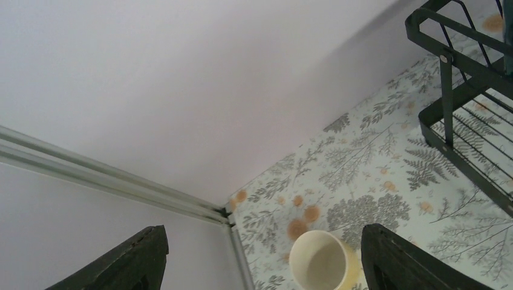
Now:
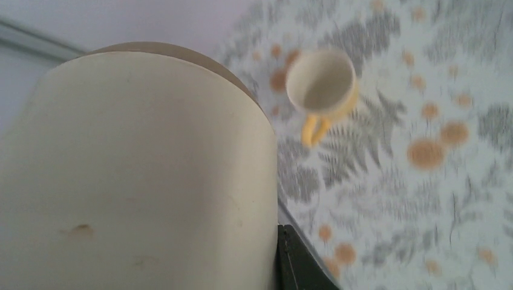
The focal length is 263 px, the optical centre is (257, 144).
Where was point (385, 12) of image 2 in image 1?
[396, 194]
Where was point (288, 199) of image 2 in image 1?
out of view
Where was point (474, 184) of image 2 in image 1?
out of view
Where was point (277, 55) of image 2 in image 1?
[298, 205]
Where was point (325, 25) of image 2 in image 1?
[343, 190]
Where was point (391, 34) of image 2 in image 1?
[400, 217]
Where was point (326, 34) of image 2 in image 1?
[343, 198]
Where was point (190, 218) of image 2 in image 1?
out of view
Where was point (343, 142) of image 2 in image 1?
out of view
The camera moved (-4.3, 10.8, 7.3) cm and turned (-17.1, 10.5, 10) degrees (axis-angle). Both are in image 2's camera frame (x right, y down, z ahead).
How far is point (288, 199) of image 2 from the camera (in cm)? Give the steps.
Match in image 1: out of view, so can't triangulate
Depth by eye ≈ 41.6 cm
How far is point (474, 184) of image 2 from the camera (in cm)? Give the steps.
Match in image 1: out of view, so can't triangulate
Depth by eye ≈ 31.2 cm
